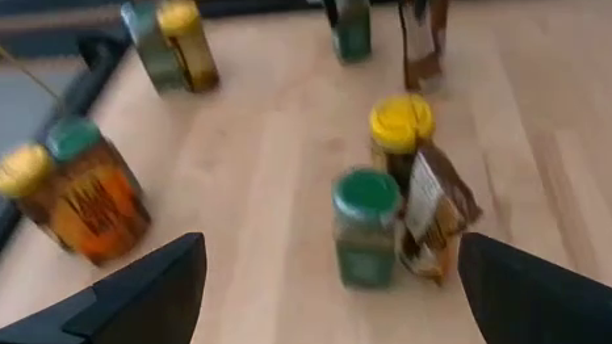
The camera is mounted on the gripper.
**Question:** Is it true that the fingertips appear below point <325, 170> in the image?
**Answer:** Yes

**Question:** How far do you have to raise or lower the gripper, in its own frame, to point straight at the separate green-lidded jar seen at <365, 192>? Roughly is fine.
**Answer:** Down 5 centimeters

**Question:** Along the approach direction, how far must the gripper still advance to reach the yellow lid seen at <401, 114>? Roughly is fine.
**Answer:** 23 centimeters

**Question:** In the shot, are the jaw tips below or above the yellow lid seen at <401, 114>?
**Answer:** Below

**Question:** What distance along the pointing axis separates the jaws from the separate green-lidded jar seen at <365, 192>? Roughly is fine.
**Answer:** 17 centimeters

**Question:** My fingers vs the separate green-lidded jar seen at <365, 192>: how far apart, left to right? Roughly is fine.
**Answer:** Right 4 centimeters

